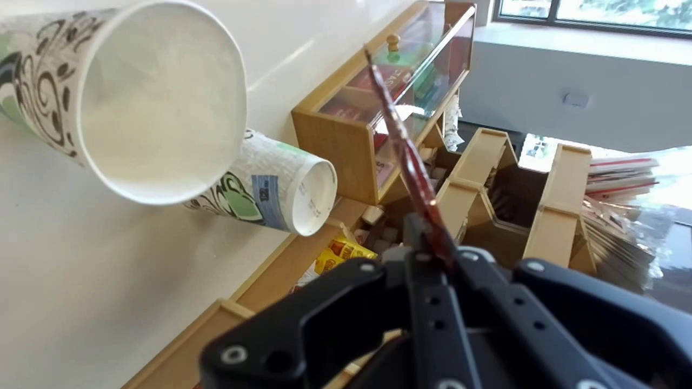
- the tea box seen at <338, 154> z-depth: 43.3 cm.
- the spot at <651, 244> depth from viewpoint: 55.8 cm.
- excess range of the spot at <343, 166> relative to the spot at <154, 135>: 21.6 cm.
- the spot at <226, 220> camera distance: 38.3 cm.
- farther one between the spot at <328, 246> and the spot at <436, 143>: The spot at <436, 143>.
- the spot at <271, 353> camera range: 8.7 cm.
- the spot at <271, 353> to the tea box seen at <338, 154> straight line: 35.5 cm.
